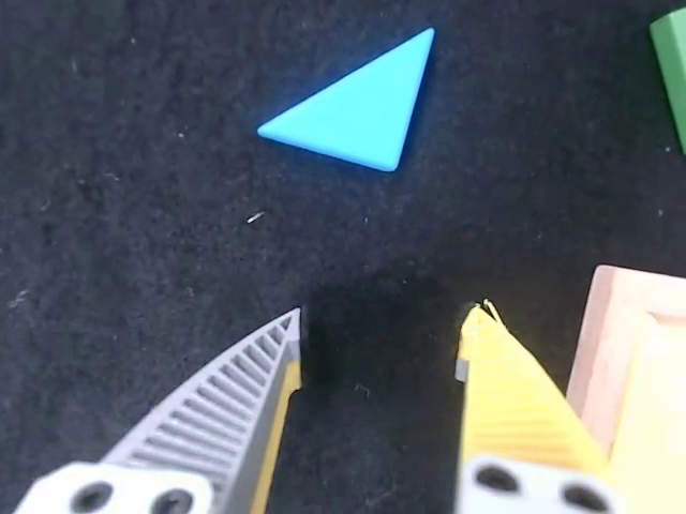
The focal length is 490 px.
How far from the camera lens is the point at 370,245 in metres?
0.12

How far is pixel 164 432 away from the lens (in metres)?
0.09

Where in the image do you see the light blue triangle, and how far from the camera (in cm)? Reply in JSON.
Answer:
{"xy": [359, 107], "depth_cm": 11.7}

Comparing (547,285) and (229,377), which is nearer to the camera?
(229,377)

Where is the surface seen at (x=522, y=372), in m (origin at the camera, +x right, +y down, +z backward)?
(0.040, 0.025, -0.102)

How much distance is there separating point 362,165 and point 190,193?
0.04 m

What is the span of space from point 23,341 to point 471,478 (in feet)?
0.36

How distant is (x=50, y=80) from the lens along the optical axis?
0.12 meters

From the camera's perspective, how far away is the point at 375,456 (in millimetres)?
130

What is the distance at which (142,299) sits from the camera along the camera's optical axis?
12.3 centimetres

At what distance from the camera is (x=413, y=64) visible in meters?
0.12

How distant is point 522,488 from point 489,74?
0.09 m

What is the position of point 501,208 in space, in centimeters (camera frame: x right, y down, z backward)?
(4.3, -1.1, -12.4)

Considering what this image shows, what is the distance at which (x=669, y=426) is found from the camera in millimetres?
130

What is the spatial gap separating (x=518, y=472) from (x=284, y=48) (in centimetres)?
10.2

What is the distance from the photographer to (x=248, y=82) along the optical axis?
119mm

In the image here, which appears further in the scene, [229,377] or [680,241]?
[680,241]

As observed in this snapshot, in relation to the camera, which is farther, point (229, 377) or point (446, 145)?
point (446, 145)
